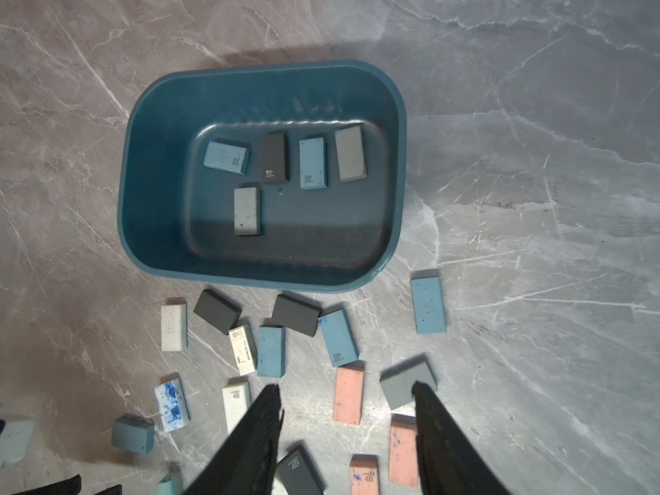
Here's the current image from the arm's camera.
How much must you move, and which ways, to put your fingers on the storage box at 131,180?
(A) left by 195 mm, up by 23 mm, forward by 181 mm (B) right by 195 mm, down by 23 mm, forward by 181 mm (C) right by 195 mm, up by 23 mm, forward by 181 mm (D) left by 195 mm, down by 23 mm, forward by 181 mm
A
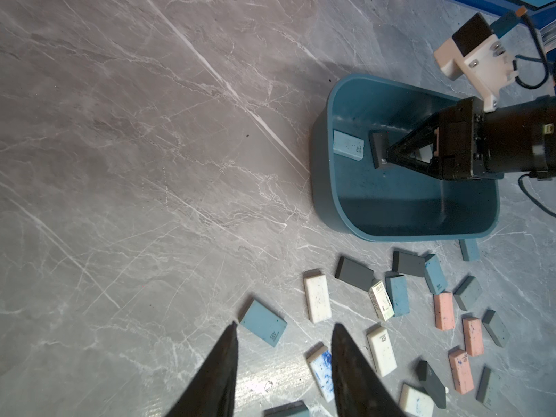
How much must you move, and which ways, to put your fingers on the grey eraser at 377,149?
(A) left by 120 mm, up by 10 mm, forward by 243 mm (B) right by 120 mm, up by 10 mm, forward by 243 mm
B
